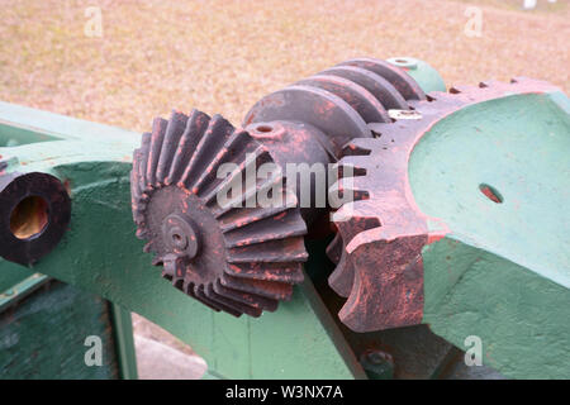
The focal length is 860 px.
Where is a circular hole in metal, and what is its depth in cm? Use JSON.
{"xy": [29, 218], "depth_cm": 79.6}
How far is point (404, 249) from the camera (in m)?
0.628
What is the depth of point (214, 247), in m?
0.690
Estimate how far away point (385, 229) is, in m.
0.631
